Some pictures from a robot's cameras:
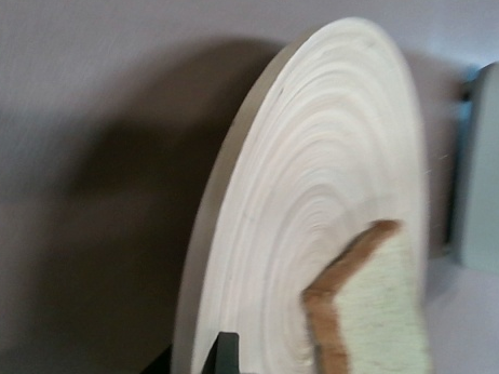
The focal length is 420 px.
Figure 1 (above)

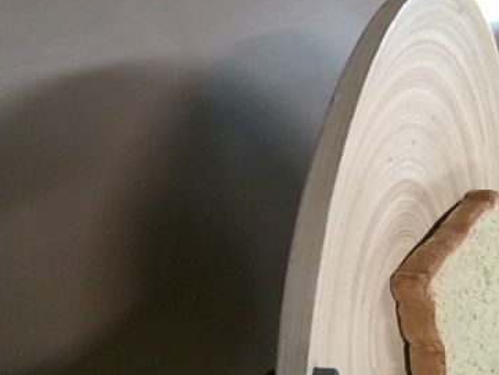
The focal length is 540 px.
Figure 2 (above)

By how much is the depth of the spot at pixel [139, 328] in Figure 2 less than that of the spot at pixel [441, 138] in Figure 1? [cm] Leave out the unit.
24.3
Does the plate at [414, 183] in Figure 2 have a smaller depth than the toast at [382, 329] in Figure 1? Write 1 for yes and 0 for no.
1
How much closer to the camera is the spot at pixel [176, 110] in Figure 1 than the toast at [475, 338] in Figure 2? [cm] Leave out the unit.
8.4
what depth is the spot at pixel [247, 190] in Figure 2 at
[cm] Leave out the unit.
27.9
